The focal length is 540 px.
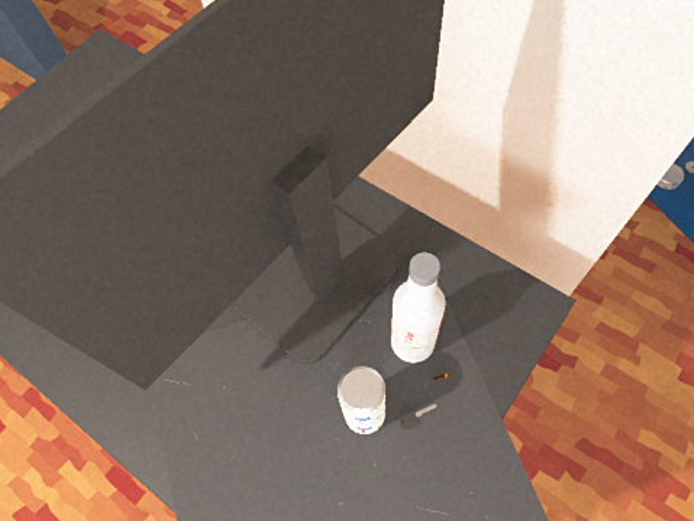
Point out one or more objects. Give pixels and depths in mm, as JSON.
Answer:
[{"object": "can", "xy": [362, 398], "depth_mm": 576}, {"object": "monitor", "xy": [216, 168], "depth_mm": 463}, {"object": "bottle", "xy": [417, 310], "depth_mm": 589}]

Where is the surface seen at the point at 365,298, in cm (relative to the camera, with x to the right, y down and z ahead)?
(2.7, 5.6, 76.6)

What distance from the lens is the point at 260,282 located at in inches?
31.02

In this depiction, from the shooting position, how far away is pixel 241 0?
383mm

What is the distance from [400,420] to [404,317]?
0.547 feet

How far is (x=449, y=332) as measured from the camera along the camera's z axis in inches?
29.35

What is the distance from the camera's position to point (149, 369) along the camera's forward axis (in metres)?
0.56

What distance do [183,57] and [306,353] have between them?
0.45m

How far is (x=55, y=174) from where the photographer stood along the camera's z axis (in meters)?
0.34

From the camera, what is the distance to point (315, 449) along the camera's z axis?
2.240 ft

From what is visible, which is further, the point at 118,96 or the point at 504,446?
the point at 504,446

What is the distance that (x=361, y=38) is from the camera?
52.5 cm

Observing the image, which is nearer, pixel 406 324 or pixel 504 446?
pixel 406 324

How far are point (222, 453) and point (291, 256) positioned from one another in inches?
11.51

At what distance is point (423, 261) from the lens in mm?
541

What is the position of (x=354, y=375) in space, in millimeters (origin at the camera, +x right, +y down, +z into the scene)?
(8, 128, 589)

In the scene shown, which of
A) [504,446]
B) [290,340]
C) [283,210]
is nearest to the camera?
[283,210]

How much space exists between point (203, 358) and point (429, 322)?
33.5 centimetres
